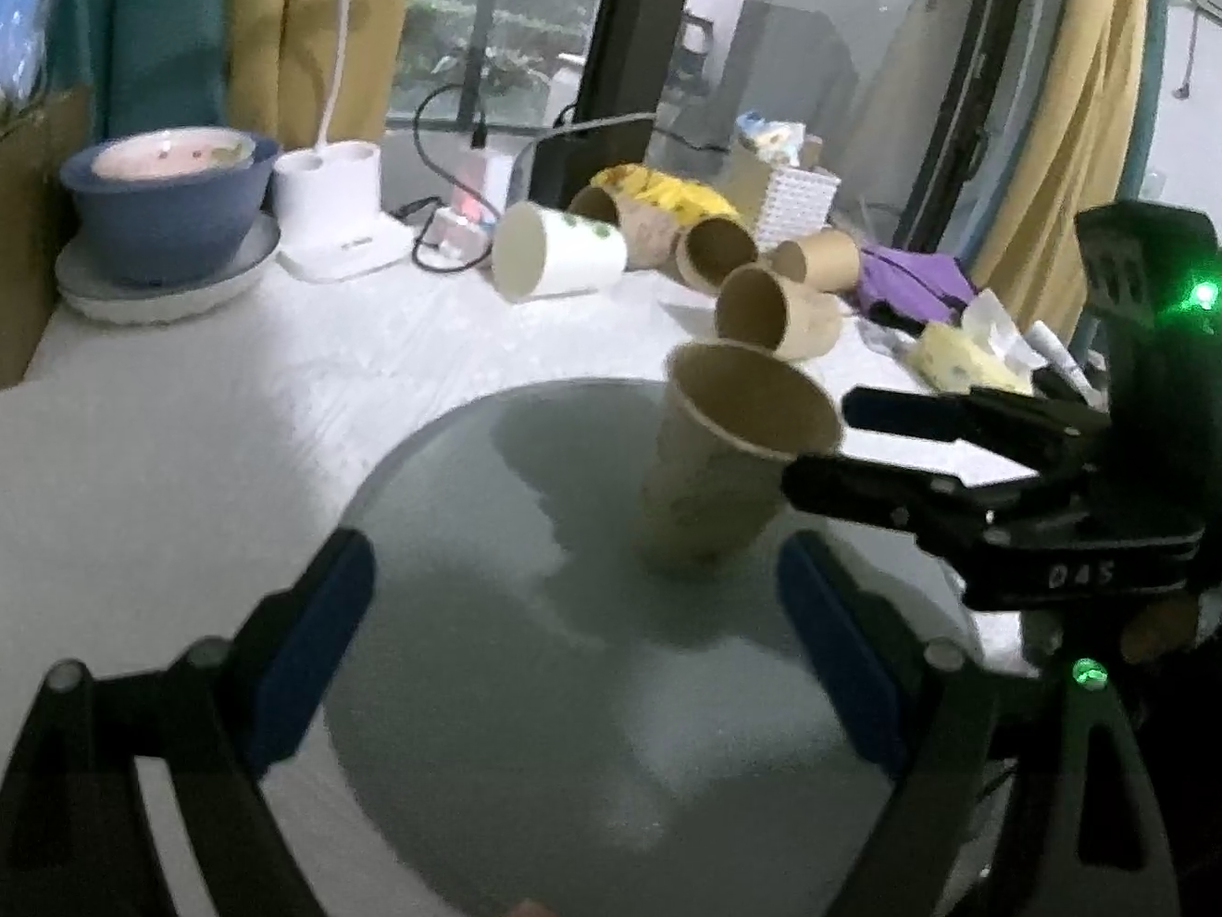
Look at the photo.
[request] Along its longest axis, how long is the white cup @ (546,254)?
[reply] 99 millimeters
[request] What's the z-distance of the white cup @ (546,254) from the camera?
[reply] 367 millimeters
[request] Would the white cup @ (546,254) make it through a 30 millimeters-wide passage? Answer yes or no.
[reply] no
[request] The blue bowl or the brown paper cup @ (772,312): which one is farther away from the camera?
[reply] the brown paper cup
